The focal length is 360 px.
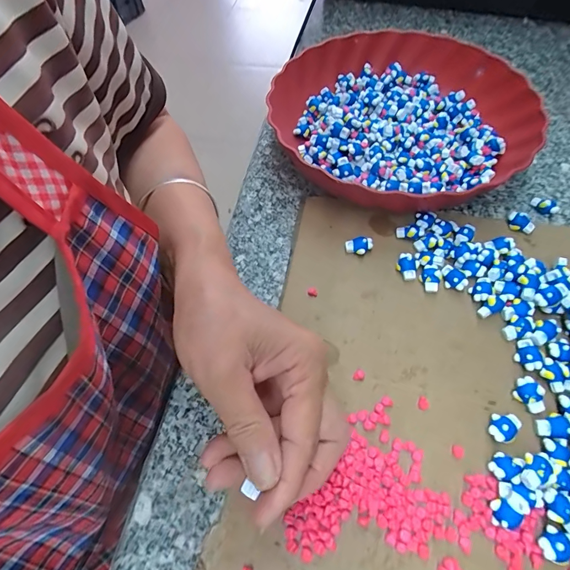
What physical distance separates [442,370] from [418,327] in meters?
0.034

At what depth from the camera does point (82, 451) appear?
0.501 feet

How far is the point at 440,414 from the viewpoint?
0.240 metres

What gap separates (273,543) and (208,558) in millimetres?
38

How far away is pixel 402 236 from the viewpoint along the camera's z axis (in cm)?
30.9

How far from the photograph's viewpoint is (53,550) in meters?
0.184

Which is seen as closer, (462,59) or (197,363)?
(197,363)

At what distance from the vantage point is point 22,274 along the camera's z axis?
6.10 inches

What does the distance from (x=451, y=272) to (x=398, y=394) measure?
10.5 cm

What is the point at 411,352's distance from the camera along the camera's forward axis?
261mm

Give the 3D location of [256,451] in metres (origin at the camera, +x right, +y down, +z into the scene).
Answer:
(-0.014, 0.078, 0.170)

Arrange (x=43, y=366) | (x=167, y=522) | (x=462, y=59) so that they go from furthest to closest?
1. (x=462, y=59)
2. (x=167, y=522)
3. (x=43, y=366)

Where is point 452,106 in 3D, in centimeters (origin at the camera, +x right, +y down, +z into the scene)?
(17.5, -18.7, 38.1)

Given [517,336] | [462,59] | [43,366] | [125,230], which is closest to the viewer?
[43,366]

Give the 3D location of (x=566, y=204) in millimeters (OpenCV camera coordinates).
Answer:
(258, -74, 333)

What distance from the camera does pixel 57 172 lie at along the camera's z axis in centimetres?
15.7

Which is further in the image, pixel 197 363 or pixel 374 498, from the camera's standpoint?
pixel 374 498

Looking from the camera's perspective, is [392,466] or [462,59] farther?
[462,59]

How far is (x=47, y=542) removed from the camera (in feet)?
0.584

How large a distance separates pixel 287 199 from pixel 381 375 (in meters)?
0.183

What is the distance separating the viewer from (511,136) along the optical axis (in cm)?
35.2

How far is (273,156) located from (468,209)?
0.195m

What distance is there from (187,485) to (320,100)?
1.232ft
